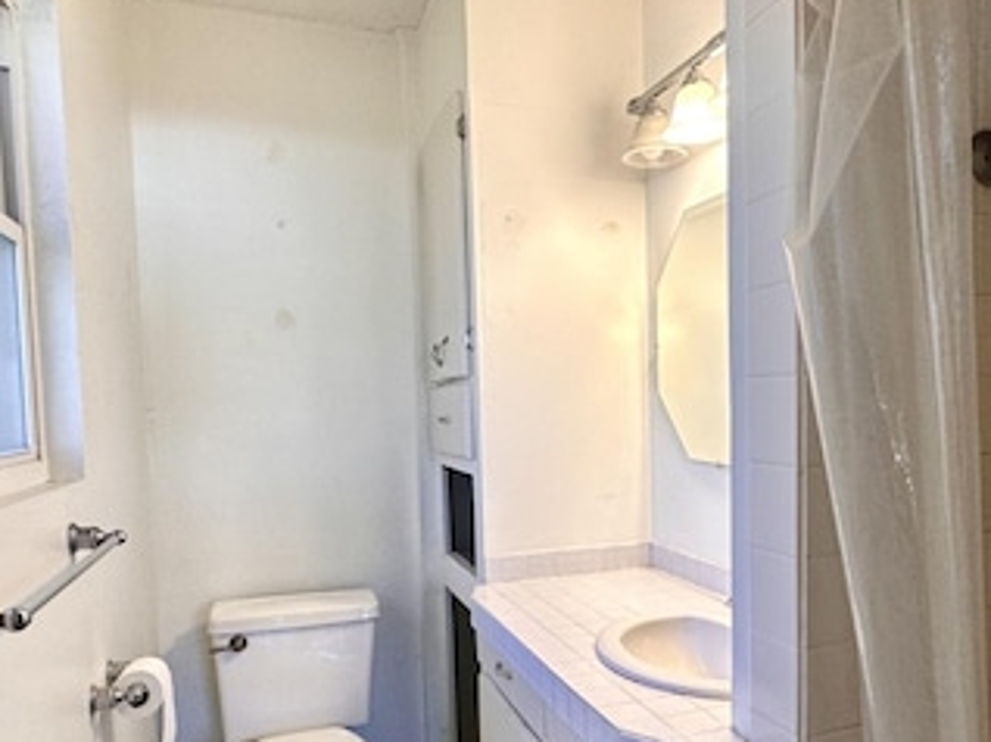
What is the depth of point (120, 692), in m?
1.588
